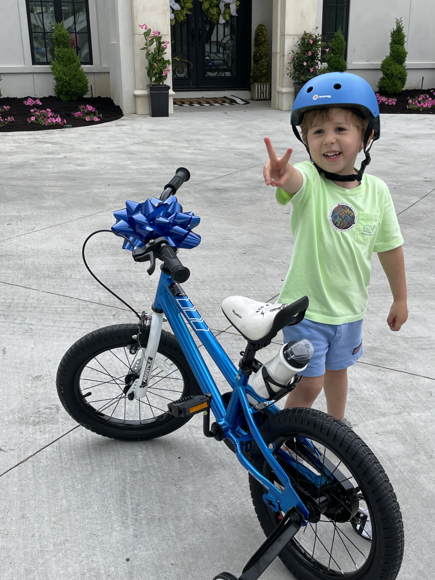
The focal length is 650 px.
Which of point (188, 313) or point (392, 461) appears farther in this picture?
point (392, 461)

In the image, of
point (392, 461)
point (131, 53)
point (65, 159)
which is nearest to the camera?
point (392, 461)

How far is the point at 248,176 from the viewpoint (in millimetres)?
7195

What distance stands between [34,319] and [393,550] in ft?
8.60

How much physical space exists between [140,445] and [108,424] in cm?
16

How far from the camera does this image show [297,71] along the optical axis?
12051 mm

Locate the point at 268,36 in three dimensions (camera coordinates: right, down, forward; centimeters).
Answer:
(113, -558, 1422)

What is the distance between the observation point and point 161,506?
235 cm

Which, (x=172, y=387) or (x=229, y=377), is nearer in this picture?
(x=229, y=377)

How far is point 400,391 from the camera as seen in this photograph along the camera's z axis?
3054mm

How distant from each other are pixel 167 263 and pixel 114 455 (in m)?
1.00

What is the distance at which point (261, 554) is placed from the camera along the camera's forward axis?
1874 millimetres

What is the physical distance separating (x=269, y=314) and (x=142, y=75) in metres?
10.8

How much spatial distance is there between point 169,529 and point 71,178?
17.9ft

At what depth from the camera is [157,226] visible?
210 centimetres

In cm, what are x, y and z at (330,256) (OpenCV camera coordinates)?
(37, -11, 212)

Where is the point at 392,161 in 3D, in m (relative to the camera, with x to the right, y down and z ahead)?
(2.16, -1.58, 7.94)

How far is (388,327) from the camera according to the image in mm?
3733

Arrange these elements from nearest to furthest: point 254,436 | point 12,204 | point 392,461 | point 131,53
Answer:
point 254,436 < point 392,461 < point 12,204 < point 131,53

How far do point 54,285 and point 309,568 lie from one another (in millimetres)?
2775

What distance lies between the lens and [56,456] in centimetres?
262

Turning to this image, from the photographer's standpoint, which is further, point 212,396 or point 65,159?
point 65,159

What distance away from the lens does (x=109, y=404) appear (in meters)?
2.80
